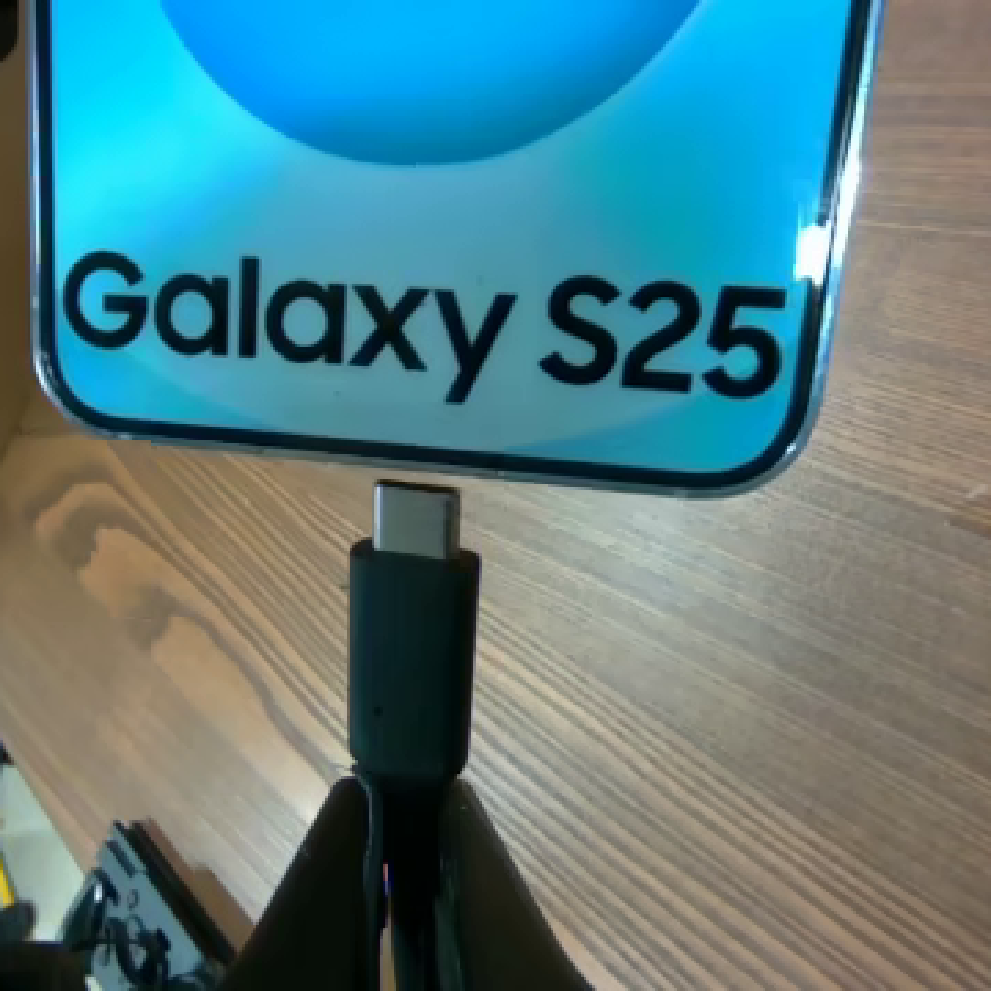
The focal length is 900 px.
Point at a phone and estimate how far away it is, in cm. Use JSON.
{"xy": [444, 232], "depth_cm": 7.1}
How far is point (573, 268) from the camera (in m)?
0.070
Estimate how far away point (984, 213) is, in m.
0.351
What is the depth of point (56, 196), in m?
0.076
